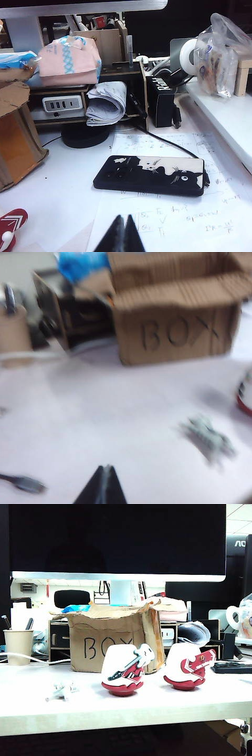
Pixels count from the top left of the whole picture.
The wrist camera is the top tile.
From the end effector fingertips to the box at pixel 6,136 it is 33.3 cm.
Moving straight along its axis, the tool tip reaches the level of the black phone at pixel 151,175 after 21.3 cm.
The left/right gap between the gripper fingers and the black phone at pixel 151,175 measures 0.8 cm right.
